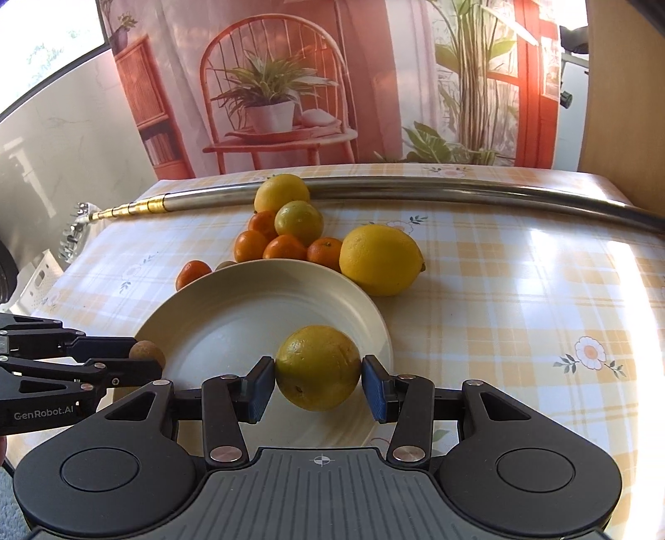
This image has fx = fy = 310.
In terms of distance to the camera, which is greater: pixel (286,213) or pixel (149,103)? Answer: Of pixel (286,213) and pixel (149,103), the one farther from the camera is pixel (149,103).
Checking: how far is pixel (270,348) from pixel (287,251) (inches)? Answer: The distance of pixel (270,348) from pixel (287,251) is about 3.4 in.
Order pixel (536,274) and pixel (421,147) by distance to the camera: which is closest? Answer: Of pixel (536,274) and pixel (421,147), nearest the camera position is pixel (536,274).
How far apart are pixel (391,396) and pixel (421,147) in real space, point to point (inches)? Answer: The actual distance between pixel (391,396) and pixel (421,147) is close to 28.1 in.
